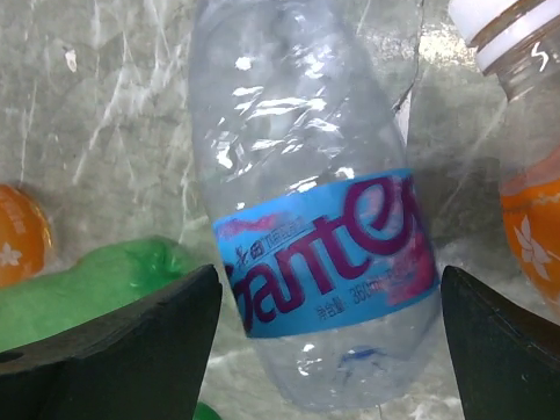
Question: If the image were rotated by four quarter turns, would the orange bottle at x=7, y=230 sit on the left or right?
Answer: left

Question: After a vertical cut through the gripper's center, which piece, right or left, should I keep to get rid of the orange bottle at x=7, y=230?
Answer: right

